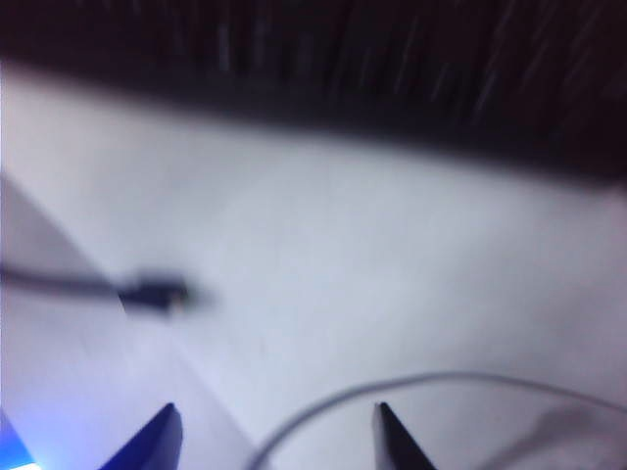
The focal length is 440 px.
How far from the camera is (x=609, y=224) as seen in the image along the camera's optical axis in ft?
0.729

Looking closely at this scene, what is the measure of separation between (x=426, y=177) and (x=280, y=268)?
0.090m

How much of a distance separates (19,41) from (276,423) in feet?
0.853

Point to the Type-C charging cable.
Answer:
(409, 379)

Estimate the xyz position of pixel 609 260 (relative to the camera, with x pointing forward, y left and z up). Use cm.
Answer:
(22.2, -14.4, -1.4)

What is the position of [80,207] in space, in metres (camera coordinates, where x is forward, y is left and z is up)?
(0.246, 0.131, 0.015)

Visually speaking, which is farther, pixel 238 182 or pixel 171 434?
pixel 238 182

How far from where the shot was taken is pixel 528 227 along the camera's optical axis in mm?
226

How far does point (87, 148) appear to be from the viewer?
246 millimetres

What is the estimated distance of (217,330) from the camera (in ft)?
0.784

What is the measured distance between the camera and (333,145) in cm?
23.6

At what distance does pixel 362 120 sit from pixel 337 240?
0.065 meters

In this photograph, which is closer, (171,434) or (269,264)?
(171,434)

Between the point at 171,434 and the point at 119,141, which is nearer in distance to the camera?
the point at 171,434

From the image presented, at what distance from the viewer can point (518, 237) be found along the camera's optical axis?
0.741ft

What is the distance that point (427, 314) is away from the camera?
22.8cm

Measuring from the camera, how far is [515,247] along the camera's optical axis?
226 millimetres

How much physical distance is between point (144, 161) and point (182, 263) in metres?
0.060
